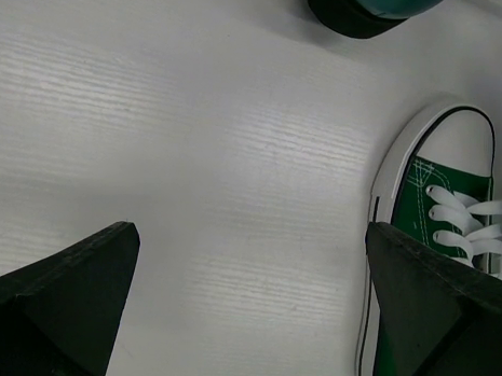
**Looking at the picture, is the green sneaker near column 433, row 182 to the right or to the left of the fingertips? Return JSON.**
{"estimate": "right"}

**Will the fingertips go beyond the green sneaker near column 433, row 182 if the gripper is pushed forward 6 cm? Return JSON.**
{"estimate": false}

